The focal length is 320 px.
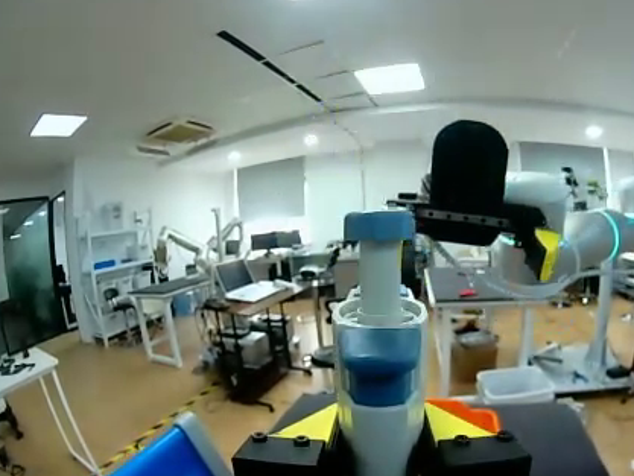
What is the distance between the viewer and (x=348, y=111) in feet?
12.487

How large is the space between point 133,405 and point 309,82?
3.286m

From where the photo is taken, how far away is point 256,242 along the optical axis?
619.5 centimetres

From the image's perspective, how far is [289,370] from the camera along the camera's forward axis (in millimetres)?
2575

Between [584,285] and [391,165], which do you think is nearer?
[584,285]

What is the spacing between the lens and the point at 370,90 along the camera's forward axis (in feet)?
10.171

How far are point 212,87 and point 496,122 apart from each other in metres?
3.495

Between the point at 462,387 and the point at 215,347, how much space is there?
2.139 metres

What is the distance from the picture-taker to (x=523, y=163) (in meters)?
4.405

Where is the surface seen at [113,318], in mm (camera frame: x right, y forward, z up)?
(-2833, 3676, -941)

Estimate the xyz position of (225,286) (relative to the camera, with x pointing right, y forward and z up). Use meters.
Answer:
(-0.653, 2.213, -0.324)

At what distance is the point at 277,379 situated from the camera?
7.930 ft

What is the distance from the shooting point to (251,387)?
2.302 m

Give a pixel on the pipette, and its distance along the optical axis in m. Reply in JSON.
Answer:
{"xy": [379, 409], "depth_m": 0.068}

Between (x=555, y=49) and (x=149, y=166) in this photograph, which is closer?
(x=555, y=49)

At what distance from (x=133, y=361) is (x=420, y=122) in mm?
4602

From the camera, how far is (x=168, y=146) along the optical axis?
4.457m

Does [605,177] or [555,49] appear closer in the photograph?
[555,49]
